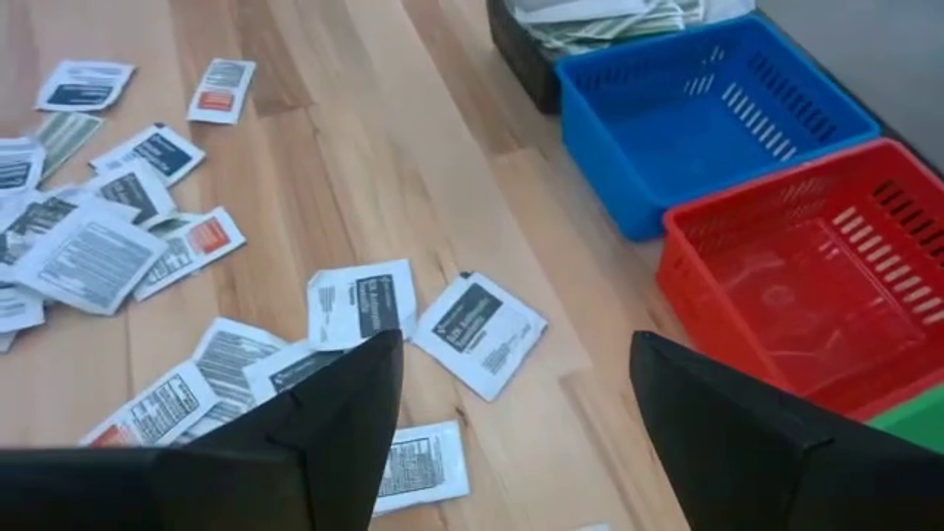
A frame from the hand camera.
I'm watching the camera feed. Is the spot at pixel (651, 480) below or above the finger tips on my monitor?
below
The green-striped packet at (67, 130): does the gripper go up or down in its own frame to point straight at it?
up
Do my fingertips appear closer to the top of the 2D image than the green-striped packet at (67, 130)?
no
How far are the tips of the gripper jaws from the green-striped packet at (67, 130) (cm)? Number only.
35.4
